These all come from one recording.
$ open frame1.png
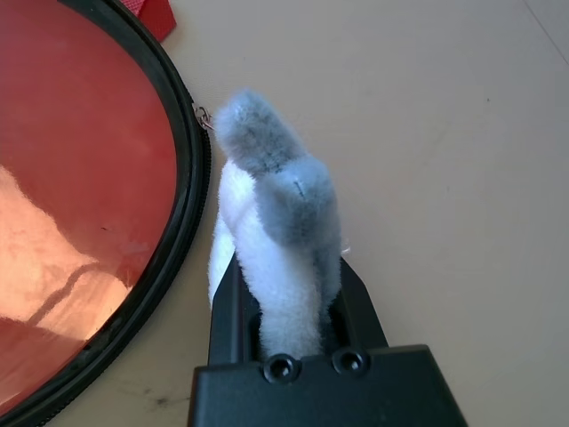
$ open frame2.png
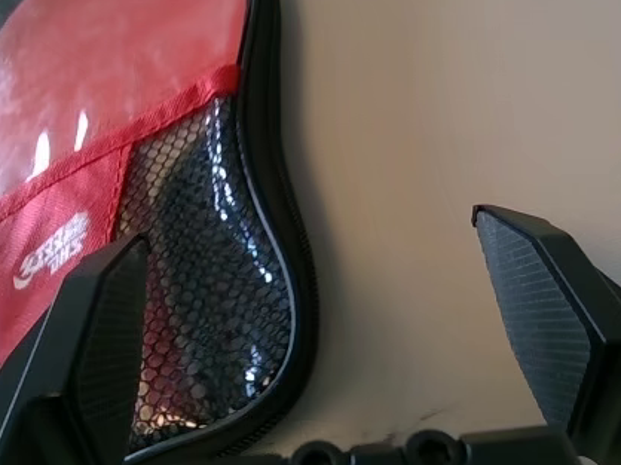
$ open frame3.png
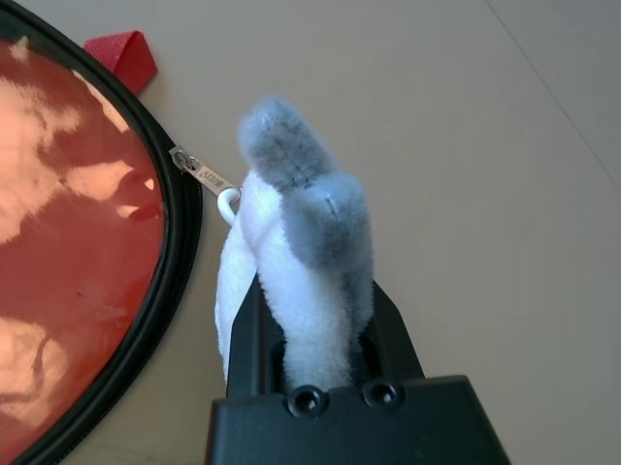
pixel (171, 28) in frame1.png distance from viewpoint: 17.7 centimetres
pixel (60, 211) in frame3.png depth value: 16.9 centimetres
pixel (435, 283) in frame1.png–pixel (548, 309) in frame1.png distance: 9.2 centimetres
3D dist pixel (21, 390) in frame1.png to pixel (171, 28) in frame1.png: 17.7 centimetres
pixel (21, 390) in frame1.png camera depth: 14.1 centimetres
